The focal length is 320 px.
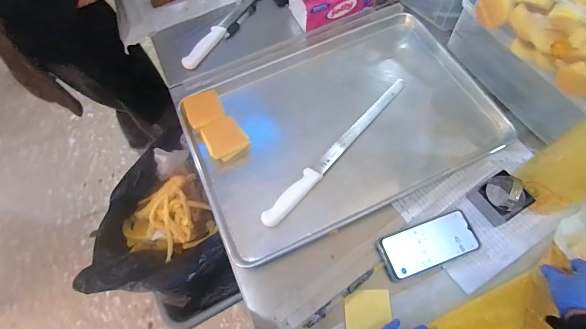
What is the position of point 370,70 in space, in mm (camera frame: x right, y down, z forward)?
(182, -220, 744)

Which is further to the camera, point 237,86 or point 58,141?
point 58,141

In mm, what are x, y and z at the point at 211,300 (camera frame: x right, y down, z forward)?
(-173, 287, 673)

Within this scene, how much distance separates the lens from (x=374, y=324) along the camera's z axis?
20.02 inches

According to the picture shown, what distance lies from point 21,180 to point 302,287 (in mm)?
1432

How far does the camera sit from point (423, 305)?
1.684ft

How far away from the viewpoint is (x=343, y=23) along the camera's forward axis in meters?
0.77

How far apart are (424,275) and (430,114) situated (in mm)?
332

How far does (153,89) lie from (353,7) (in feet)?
2.44

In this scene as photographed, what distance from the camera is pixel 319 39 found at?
77.0 cm

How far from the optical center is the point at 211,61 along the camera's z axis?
743mm

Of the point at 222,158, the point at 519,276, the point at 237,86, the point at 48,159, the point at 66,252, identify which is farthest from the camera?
the point at 48,159

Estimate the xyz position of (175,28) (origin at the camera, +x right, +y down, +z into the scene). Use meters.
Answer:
(-0.287, -0.334, 0.780)

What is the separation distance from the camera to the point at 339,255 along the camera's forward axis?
0.56 metres

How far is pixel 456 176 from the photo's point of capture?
59.8 cm

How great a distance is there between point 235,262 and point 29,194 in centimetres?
126.5

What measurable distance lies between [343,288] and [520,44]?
513mm

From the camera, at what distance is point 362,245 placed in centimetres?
55.7

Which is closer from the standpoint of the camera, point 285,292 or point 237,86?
point 285,292

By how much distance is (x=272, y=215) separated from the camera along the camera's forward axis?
23.00 inches

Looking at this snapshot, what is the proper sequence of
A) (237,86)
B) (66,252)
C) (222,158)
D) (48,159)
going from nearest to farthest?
(222,158), (237,86), (66,252), (48,159)

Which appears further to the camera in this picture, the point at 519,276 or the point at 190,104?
the point at 190,104

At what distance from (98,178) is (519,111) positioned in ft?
5.02
